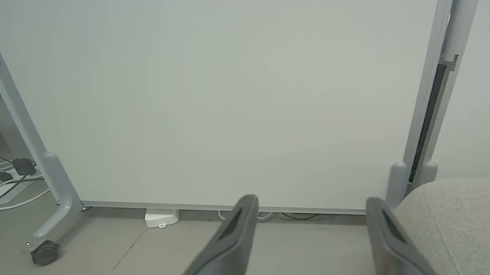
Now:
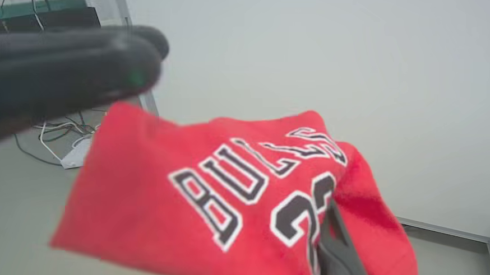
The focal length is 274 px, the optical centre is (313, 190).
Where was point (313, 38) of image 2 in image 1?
[193, 56]
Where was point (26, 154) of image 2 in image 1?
out of view
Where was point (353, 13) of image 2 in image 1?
[225, 33]
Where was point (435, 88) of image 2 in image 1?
[307, 91]
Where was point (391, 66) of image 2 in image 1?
[267, 76]
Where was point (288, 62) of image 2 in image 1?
[173, 80]
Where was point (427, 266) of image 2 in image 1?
[338, 246]
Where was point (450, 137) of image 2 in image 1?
[329, 130]
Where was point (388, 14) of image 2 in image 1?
[255, 32]
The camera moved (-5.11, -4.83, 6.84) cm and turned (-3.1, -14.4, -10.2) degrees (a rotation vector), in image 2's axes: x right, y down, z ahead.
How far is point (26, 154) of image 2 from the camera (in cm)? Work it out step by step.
In image 1: out of view, so can't triangulate
Depth by eye ≈ 109.6 cm
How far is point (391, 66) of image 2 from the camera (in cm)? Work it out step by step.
In image 1: (267, 76)
Lens distortion: small
Without the rotation = (267, 76) rotated by (3.1, 14.4, 10.2) degrees = (358, 58)
Parallax in x = 358 - 391 = -33 px
Pixels from centre = 358 - 313 = 45 px
Depth = (focal length * move right - pixels from centre * move ahead) / parallax = (274 * (-5.11) - 45 * 6.84) / (-33) = (-1400.14 - 307.8) / (-33) = -1707.94 / (-33) = 51.8 cm
